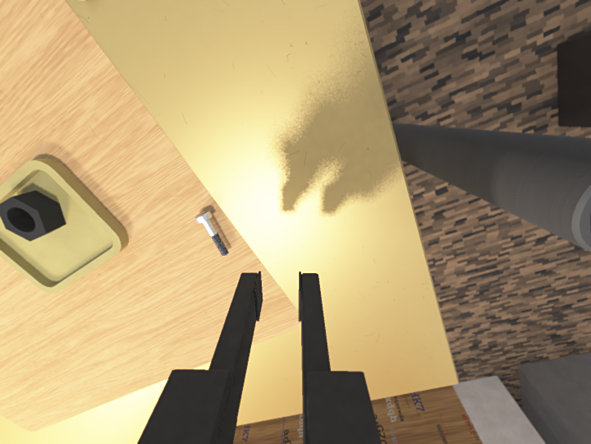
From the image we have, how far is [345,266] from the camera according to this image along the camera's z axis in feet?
0.802

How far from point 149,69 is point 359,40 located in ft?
0.517

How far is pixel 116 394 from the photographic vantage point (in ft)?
1.172

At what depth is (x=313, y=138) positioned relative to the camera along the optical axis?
197mm

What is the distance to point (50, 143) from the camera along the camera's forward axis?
8.34 inches

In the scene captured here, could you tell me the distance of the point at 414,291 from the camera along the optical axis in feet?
0.825

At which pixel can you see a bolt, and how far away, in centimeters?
[212, 231], 22.5 centimeters

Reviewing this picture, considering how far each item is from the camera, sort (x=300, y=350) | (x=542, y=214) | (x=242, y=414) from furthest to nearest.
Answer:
(x=242, y=414)
(x=300, y=350)
(x=542, y=214)

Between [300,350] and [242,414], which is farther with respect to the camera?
[242,414]

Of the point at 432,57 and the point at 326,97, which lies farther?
the point at 432,57

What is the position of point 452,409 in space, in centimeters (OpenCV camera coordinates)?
(26.1, 31.0, 39.9)

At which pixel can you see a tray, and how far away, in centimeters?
[67, 242], 25.0 centimeters

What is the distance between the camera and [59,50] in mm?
183

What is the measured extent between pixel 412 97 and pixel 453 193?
47.4 cm

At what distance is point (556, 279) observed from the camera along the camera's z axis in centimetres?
125.8

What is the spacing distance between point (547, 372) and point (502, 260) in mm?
851

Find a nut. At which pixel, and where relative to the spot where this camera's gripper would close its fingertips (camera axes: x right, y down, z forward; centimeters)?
[39, 210], offset (-21.8, -5.1, 6.0)

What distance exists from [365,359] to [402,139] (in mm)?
472

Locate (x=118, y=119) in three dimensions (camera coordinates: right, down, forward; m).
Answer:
(-0.147, -0.085, 0.200)

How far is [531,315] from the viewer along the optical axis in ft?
4.456
